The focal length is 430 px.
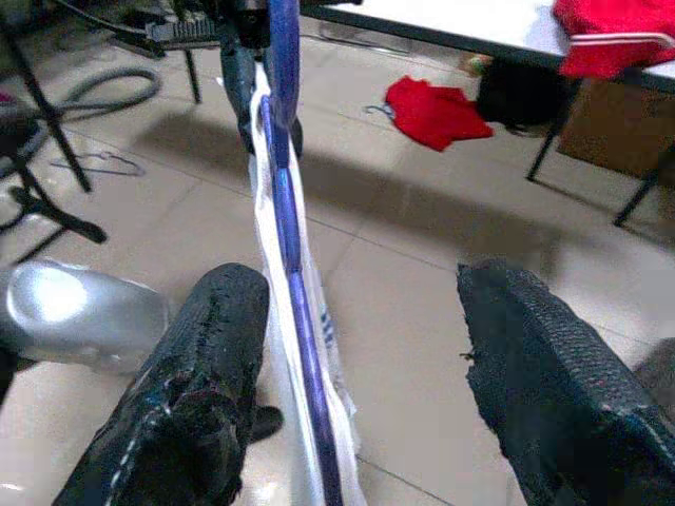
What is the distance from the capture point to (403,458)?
0.863 metres

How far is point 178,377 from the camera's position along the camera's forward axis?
0.200ft

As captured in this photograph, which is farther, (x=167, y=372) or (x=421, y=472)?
(x=421, y=472)

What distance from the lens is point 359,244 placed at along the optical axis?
1.197 metres

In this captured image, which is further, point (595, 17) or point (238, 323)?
point (595, 17)

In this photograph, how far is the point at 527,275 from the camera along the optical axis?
0.088 m

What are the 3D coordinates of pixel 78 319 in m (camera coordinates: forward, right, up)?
(0.385, -0.236, -0.066)

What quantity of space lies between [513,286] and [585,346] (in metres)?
0.017

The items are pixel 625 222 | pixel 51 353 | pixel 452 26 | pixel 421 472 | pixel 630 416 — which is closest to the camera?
pixel 630 416

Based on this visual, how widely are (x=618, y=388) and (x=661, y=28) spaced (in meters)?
0.560

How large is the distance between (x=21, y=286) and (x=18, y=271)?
1.6 centimetres

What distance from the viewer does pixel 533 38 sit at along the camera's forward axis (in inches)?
20.71

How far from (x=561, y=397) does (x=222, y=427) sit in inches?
1.99

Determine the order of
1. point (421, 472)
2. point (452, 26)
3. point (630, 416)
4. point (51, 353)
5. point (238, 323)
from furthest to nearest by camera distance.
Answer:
point (421, 472), point (452, 26), point (51, 353), point (238, 323), point (630, 416)

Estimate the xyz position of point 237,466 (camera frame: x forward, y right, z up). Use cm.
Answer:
(6.8, -1.6, -3.6)

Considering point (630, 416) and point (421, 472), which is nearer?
point (630, 416)

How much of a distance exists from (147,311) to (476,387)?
1.401 feet

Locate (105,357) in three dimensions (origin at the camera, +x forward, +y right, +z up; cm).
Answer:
(41.3, -22.7, -10.8)

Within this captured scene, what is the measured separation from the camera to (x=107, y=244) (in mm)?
1249

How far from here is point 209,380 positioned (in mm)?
63

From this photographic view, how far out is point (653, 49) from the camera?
45.2 centimetres

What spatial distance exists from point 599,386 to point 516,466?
0.074 feet

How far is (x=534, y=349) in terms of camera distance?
6.9cm
